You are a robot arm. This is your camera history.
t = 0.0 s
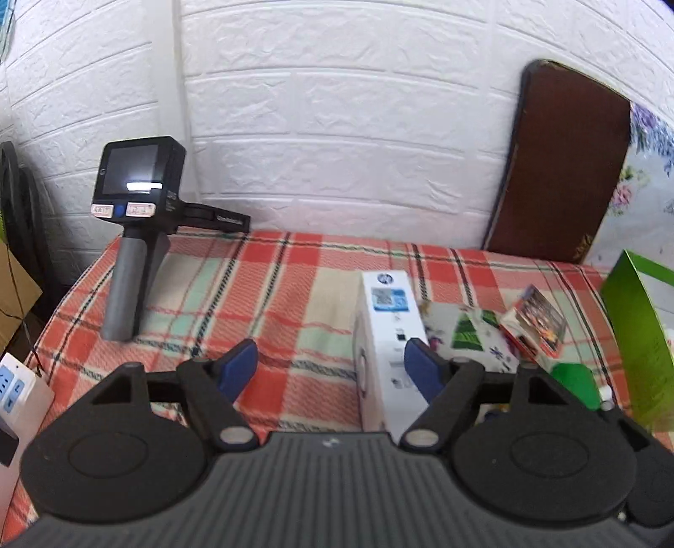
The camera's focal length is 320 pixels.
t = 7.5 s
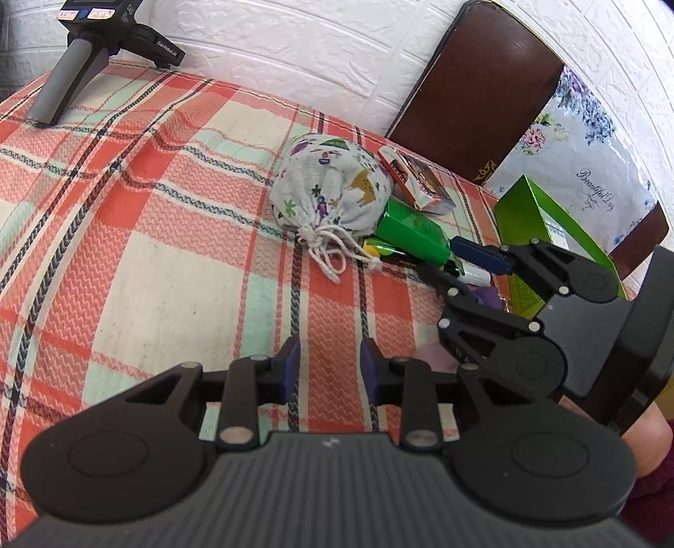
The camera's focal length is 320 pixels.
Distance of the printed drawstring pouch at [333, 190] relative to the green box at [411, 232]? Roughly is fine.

7 cm

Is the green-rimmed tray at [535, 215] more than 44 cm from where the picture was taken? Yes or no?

no

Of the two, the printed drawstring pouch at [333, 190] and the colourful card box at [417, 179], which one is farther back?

the colourful card box

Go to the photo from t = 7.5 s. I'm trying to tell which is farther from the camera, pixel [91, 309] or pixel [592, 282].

pixel [592, 282]

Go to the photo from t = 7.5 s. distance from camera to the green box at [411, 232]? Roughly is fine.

22 cm

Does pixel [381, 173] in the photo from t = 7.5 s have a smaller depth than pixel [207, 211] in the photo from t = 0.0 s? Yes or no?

yes

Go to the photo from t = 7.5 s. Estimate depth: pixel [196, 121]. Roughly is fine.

24 cm

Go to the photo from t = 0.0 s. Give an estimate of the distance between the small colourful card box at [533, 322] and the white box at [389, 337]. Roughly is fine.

14 cm

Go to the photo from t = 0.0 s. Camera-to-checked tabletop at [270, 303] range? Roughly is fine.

26 cm

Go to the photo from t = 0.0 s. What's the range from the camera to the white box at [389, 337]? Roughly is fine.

16 cm

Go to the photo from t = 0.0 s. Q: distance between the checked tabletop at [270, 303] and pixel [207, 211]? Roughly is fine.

11 cm

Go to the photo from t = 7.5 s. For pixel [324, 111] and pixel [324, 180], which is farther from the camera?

pixel [324, 111]

